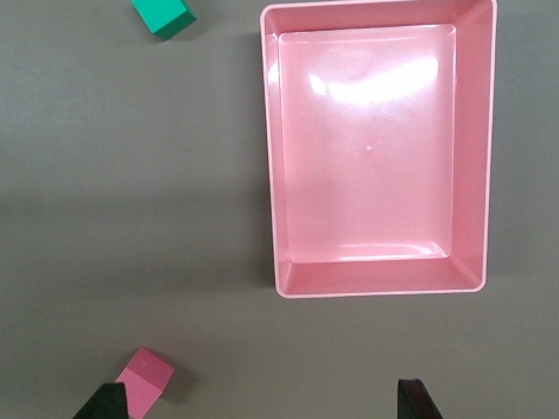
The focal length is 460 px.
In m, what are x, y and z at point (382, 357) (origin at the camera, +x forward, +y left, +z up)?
(0.651, -0.149, -0.214)

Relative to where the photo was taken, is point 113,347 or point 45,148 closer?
point 45,148

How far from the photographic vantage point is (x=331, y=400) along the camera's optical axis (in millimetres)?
671

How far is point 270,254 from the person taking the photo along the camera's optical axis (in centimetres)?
63.1

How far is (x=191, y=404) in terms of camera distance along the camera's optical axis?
2.258 feet

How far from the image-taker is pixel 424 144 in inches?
23.03

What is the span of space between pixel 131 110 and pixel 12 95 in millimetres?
159

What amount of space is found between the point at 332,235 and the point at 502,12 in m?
0.345

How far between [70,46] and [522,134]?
1.924 ft

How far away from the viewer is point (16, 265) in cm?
66.2

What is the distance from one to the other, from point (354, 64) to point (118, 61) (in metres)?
0.299

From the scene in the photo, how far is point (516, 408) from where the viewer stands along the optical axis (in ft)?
2.140

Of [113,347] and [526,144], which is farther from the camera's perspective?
[113,347]

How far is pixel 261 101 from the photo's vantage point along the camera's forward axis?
590 mm

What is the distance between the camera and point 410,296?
0.629 meters

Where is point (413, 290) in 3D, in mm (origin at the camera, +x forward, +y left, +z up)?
(531, -157, -94)

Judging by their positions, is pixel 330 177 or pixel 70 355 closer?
pixel 330 177
